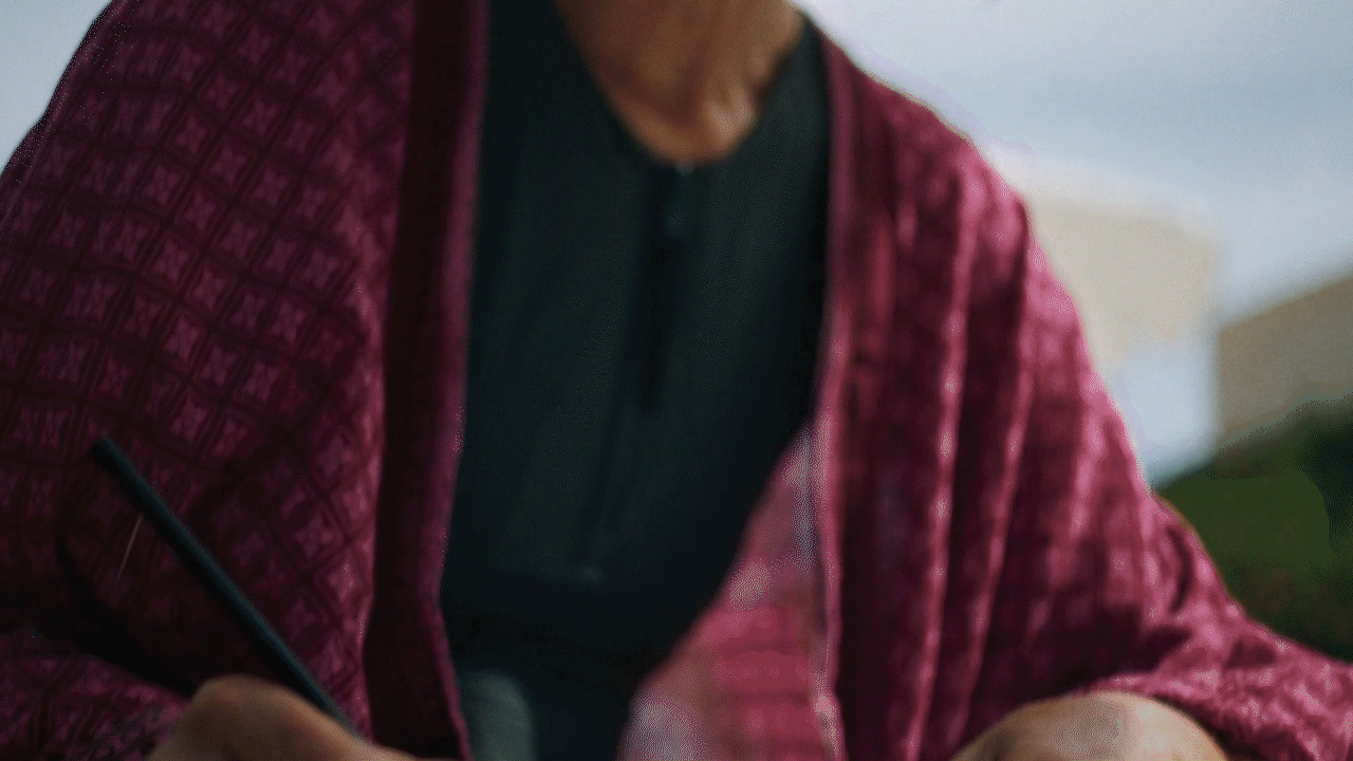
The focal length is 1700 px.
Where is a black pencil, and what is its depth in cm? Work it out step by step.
Position in the image: (218, 582)
Edges: (96, 442), (353, 735)
Size in pixels = √((353 - 96)² + (735 - 442)²) = 390 px
Actual size ≈ 12.5 cm
Distance = focal length · actual size / size in pixels = 1700 · 12.5 / 390 = 54.5 cm
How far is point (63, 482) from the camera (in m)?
0.603
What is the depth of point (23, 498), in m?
0.597
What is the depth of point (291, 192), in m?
0.670
